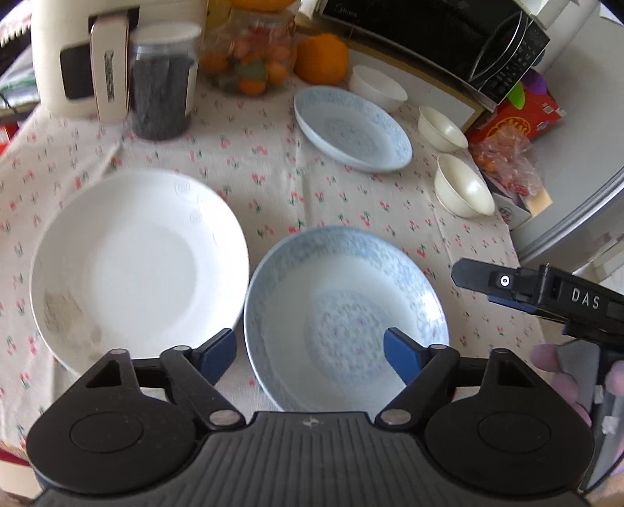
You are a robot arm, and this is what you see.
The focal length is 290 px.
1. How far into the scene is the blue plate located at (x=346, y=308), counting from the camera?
23.7cm
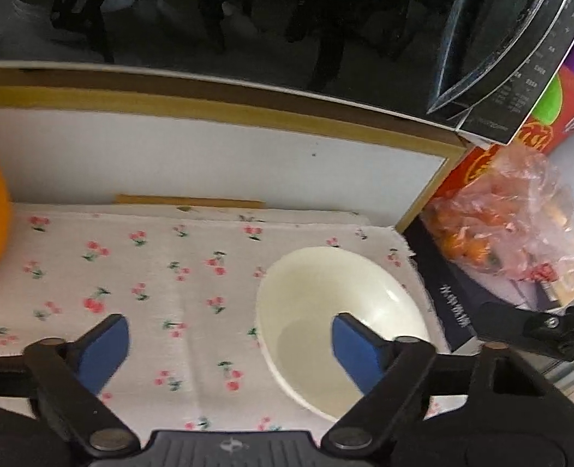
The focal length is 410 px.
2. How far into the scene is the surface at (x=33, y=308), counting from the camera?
18.8cm
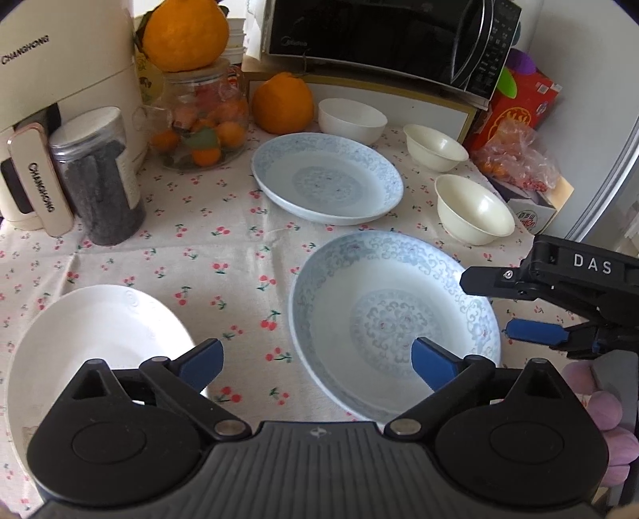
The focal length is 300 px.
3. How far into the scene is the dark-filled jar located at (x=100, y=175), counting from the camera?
18.7cm
